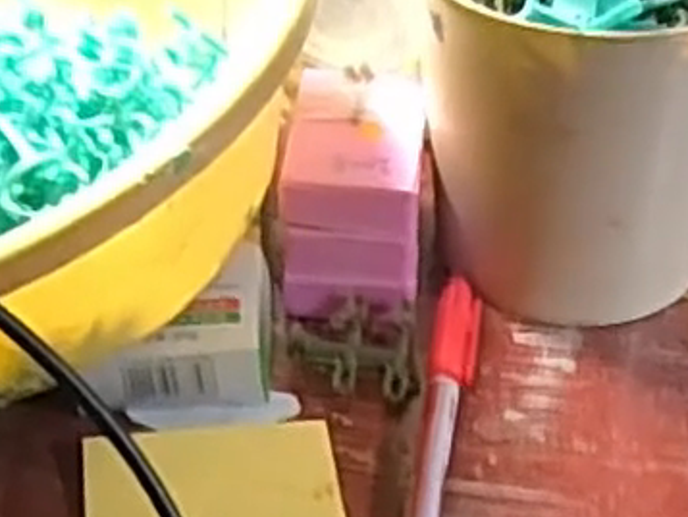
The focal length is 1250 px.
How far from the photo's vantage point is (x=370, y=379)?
0.404 meters

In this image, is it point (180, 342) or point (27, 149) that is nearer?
point (27, 149)

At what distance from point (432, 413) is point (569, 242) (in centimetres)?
7.0

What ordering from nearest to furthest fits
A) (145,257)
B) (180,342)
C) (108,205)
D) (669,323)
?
(108,205), (145,257), (180,342), (669,323)

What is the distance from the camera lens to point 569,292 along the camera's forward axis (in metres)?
0.412

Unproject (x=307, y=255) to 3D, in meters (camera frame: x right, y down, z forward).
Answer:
(-0.012, -0.001, 0.410)

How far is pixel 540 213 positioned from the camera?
0.393 m

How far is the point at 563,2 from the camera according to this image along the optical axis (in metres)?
0.352

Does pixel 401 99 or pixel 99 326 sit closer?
pixel 99 326

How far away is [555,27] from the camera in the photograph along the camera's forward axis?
0.348 m

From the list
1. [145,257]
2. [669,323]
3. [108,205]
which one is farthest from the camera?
[669,323]

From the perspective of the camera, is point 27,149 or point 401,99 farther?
point 401,99

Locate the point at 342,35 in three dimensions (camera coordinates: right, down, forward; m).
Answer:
(-0.001, -0.082, 0.461)

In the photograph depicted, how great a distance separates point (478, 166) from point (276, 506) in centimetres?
12.4

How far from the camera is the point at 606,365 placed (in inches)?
16.25

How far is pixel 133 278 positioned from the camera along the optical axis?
1.123 ft

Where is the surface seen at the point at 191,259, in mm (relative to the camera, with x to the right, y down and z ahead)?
(-44, 0, 359)

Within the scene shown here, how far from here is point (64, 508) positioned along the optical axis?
364mm

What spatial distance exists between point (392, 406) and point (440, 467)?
3.3 centimetres

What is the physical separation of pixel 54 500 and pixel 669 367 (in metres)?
0.200

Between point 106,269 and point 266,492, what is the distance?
3.30 inches

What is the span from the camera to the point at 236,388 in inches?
15.32

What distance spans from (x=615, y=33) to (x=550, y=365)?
11.7 cm
